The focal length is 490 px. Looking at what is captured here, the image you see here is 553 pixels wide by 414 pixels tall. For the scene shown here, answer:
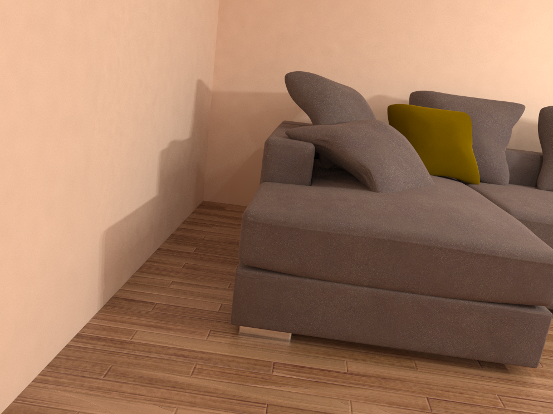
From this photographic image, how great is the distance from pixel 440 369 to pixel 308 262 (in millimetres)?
697

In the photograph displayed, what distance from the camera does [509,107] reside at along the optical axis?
3385 millimetres

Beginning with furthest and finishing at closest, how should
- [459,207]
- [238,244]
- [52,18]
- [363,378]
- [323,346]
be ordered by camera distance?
[238,244] → [459,207] → [323,346] → [363,378] → [52,18]

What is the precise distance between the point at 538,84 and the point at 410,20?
1076 mm

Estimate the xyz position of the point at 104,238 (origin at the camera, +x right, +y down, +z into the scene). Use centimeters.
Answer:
(-73, 13, 210)

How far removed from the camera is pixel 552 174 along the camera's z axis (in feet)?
10.4

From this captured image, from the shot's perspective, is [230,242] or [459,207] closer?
[459,207]

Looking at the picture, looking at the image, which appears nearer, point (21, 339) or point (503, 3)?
point (21, 339)

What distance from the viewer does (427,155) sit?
10.2 ft

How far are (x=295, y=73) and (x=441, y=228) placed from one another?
1.51 meters

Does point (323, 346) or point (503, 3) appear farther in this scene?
point (503, 3)

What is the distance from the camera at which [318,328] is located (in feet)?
6.62

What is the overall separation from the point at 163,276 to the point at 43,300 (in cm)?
94

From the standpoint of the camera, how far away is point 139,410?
156 cm

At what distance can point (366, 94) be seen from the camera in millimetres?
3796

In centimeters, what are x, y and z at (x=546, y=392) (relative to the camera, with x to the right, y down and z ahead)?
(105, 73, 192)

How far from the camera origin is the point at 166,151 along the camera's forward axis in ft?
9.36

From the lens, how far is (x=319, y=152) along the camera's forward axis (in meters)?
2.65

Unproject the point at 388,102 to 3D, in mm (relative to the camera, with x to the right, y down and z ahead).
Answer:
(861, -807, 3798)

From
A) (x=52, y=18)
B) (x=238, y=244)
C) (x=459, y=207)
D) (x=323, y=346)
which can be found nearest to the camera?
(x=52, y=18)

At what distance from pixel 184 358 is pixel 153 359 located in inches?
4.3

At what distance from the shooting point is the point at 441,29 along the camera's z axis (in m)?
3.64

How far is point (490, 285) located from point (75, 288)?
1.60 metres
